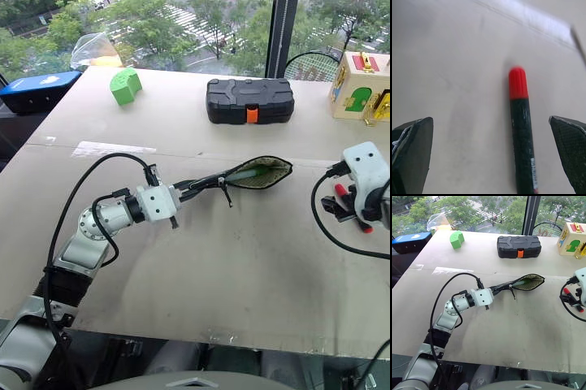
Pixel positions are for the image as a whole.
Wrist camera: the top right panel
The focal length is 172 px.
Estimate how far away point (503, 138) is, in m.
0.152
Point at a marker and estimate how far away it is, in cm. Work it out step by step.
Location: (523, 136)
Edges: (512, 135), (532, 134)
Apparent span = sqrt((532 - 512)**2 + (135 - 134)**2) = 20 px
Real span ~ 1.7 cm
Depth = focal length * real span / apparent span = 172 * 1.7 / 20 = 14.6 cm
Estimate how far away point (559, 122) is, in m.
0.089
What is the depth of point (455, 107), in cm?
14.7
